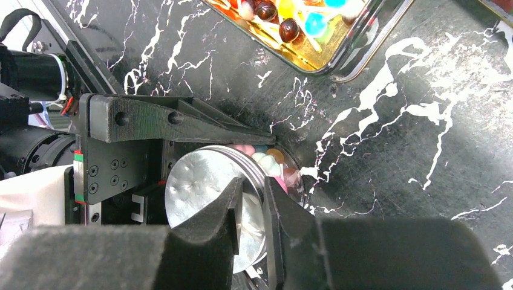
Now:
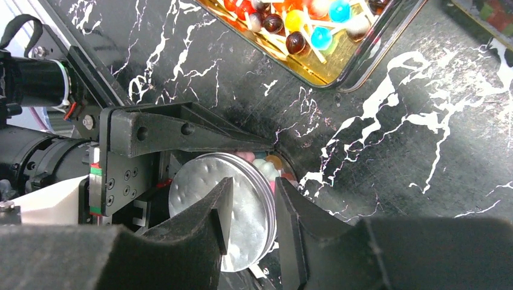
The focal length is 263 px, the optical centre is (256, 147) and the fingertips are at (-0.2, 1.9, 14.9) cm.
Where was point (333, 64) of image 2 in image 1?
[328, 53]
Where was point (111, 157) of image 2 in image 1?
[93, 143]
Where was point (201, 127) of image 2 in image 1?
[191, 116]
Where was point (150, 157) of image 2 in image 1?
[144, 150]
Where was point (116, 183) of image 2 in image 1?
[100, 172]
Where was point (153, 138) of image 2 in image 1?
[136, 124]
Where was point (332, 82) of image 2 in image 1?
[323, 67]
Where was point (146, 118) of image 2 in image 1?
[126, 103]
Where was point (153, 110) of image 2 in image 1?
[139, 99]
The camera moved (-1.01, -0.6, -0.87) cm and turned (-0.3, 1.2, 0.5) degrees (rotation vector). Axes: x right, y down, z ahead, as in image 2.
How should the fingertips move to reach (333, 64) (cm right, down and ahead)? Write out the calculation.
Match in image 1: (328, 53)
Lens distortion: small
Without the rotation = (328, 53) rotated by (0.3, -1.2, -0.5) degrees = (321, 51)
Disparity in y = 51 - 64 = -13 px
Pixels from centre = 51 - 147 = -96 px
Depth = (focal length * move down - pixels from centre * move ahead) / disparity = (263 * (-0.6) - (-96) * (-0.87)) / (-13) = (-157.8 - 83.52) / (-13) = -241.32 / (-13) = 18.6 cm
Right of the camera = (x - centre x) * depth / focal length = (333 - 256) * 18.6 / 263 = 5.4 cm
Down from the camera = (y - centre y) * depth / focal length = (64 - 147) * 18.6 / 263 = -5.9 cm
Offset = (right, down, depth) - fingertips = (5.4, -5.9, 18.6) - (-0.2, 1.9, 14.9) = (5.6, -7.8, 3.7) cm
Between the fingers? no
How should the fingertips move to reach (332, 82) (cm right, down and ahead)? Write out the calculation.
Match in image 1: (323, 67)
Lens distortion: small
Without the rotation = (323, 67) rotated by (0.3, -1.2, -0.5) degrees = (317, 65)
Disparity in y = 65 - 82 = -17 px
Pixels from centre = 65 - 147 = -82 px
Depth = (focal length * move down - pixels from centre * move ahead) / disparity = (263 * (-0.6) - (-82) * (-0.87)) / (-17) = (-157.8 - 71.34) / (-17) = -229.14 / (-17) = 13.5 cm
Right of the camera = (x - centre x) * depth / focal length = (332 - 256) * 13.5 / 263 = 3.9 cm
Down from the camera = (y - centre y) * depth / focal length = (82 - 147) * 13.5 / 263 = -3.3 cm
Offset = (right, down, depth) - fingertips = (3.9, -3.3, 13.5) - (-0.2, 1.9, 14.9) = (4.1, -5.2, -1.4) cm
Between the fingers? no
